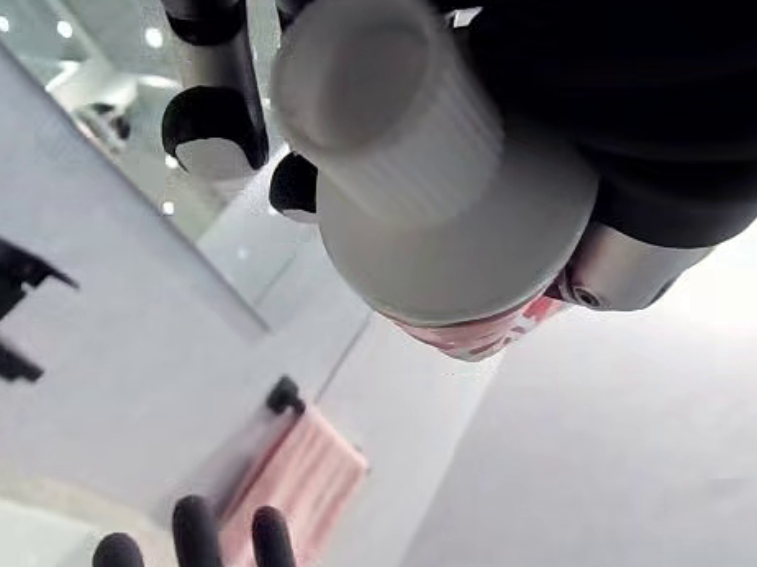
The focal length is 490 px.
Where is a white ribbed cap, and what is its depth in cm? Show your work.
Position in the image: (379, 102)
Opposite edges: (304, 154), (461, 62)
Span in pixels = √((461 - 304)² + (154 - 62)²) = 182 px
Real span ≈ 2.4 cm
Distance = focal length · real span / span in pixels = 490 · 2.4 / 182 = 6.5 cm
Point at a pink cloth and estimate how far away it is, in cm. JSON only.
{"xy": [310, 471], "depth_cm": 81.6}
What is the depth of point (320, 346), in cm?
86.8
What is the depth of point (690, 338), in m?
1.10
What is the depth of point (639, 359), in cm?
109.6
